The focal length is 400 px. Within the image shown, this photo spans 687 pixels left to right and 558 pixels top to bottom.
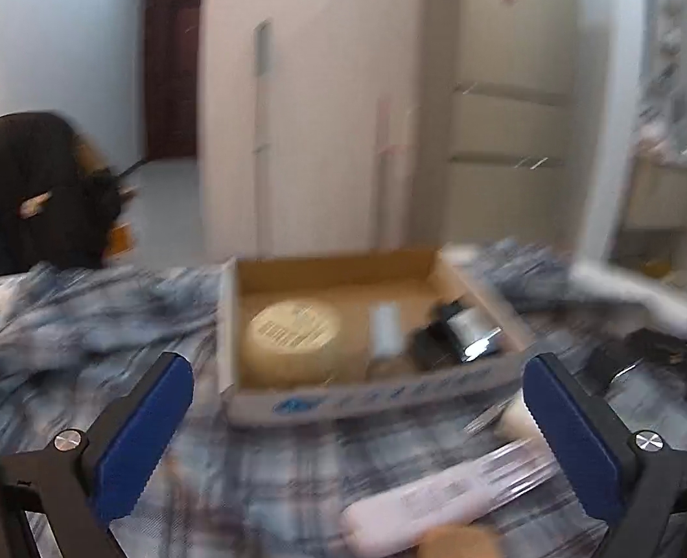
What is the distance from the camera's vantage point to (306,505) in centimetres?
22.0

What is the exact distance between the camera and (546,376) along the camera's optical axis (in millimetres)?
96

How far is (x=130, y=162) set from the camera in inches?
142.63

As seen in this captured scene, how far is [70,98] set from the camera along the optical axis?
86.76 inches

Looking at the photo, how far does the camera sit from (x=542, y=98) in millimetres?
1223

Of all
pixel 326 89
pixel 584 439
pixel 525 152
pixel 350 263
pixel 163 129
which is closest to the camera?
pixel 584 439

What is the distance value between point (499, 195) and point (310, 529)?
4.645 feet

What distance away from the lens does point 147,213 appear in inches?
103.84

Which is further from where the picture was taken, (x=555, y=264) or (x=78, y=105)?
(x=78, y=105)

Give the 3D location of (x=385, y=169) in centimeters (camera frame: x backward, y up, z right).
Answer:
(-158.8, 44.8, 17.4)

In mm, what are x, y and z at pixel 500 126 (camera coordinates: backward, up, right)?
(-1261, 535, 556)

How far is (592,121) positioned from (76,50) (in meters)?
3.38

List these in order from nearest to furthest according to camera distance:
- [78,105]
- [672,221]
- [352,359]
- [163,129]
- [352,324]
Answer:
1. [352,359]
2. [352,324]
3. [672,221]
4. [78,105]
5. [163,129]

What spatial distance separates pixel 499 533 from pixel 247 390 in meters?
0.21

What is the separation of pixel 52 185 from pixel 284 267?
1214mm

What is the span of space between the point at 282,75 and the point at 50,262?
120.3 cm

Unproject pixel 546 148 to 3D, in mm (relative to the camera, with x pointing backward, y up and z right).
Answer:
(-1323, 488, 779)

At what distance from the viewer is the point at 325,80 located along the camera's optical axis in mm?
1544

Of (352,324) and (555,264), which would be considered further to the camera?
(555,264)

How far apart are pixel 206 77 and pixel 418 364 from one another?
1593mm

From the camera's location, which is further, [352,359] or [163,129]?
[163,129]

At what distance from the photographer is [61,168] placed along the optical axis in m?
1.11

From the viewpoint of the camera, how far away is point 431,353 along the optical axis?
1.104 feet
